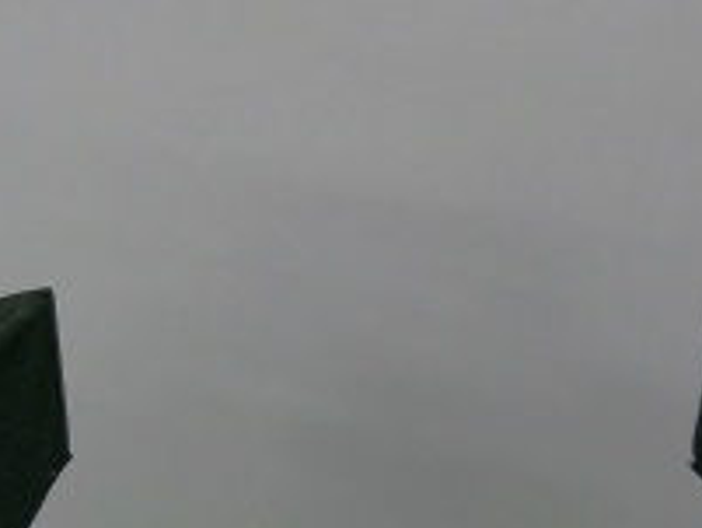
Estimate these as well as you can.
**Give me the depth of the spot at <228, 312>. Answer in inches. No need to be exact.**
roughly 7 in

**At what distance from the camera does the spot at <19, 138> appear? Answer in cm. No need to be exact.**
roughly 20 cm

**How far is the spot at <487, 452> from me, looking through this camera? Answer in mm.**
roughly 156 mm

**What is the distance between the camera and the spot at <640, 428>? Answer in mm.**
roughly 161 mm

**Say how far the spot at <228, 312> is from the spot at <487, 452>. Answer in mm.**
roughly 64 mm

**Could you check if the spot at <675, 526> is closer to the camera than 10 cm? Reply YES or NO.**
NO

